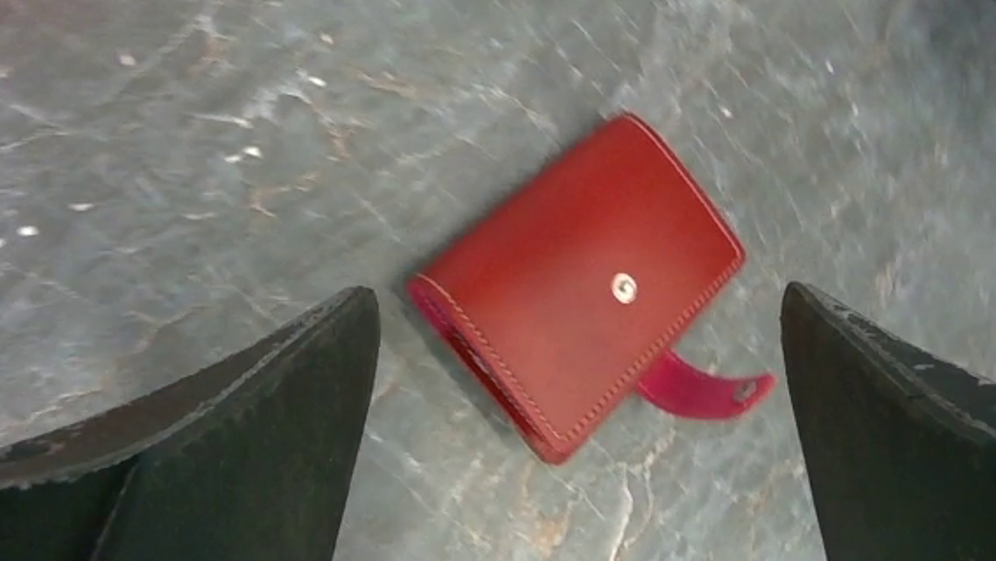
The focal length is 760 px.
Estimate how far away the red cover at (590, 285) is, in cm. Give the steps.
Physical span ≈ 10.0 cm
Opposite edges: (516, 192), (696, 418)
Span in the image = sqrt((696 - 516)^2 + (418 - 192)^2) = 289 px
Distance = focal length * physical span / span in the image = 760 * 10.0 / 289 = 26.3 cm
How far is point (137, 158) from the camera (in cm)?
21.5
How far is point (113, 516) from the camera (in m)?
0.065
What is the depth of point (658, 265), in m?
0.261
